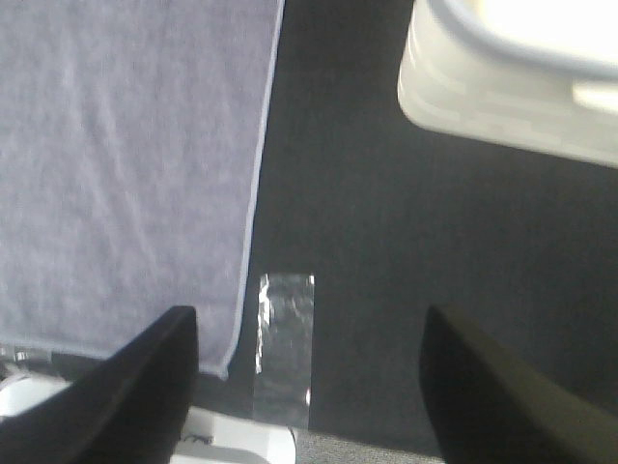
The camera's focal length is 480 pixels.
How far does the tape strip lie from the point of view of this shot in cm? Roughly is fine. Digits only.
39
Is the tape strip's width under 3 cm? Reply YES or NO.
NO
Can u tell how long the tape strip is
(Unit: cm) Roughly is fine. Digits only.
12
